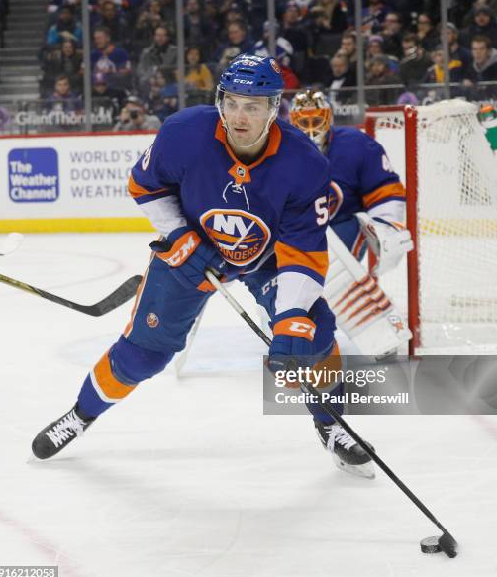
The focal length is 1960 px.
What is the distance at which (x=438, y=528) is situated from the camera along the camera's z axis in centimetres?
399

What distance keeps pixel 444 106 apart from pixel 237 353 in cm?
124

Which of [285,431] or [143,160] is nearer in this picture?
[143,160]

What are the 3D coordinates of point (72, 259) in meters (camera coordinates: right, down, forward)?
(-1.13, -0.19, 12.63)

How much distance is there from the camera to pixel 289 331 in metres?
4.30

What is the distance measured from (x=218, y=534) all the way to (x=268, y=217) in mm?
788

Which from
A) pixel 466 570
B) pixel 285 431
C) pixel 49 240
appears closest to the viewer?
pixel 466 570

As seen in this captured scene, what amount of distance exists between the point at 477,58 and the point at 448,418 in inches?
385

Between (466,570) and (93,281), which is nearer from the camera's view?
(466,570)

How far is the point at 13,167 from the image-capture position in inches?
616

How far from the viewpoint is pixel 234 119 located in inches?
167

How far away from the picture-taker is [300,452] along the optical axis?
5235 millimetres

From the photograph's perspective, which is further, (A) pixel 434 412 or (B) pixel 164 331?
(A) pixel 434 412

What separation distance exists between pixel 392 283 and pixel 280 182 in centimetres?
592

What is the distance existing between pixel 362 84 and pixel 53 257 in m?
3.93

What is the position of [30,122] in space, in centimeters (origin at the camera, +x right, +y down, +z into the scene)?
(-176, -134, 1579)

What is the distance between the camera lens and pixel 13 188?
616 inches

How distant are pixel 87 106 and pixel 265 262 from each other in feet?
37.5

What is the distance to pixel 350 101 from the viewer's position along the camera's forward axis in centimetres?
1527

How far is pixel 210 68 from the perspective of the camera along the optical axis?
54.2 ft

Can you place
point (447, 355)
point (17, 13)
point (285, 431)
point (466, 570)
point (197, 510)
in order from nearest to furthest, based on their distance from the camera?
point (466, 570), point (197, 510), point (285, 431), point (447, 355), point (17, 13)

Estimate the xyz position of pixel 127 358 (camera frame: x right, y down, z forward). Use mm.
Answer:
(-297, 172, 4798)

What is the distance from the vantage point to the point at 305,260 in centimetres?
442
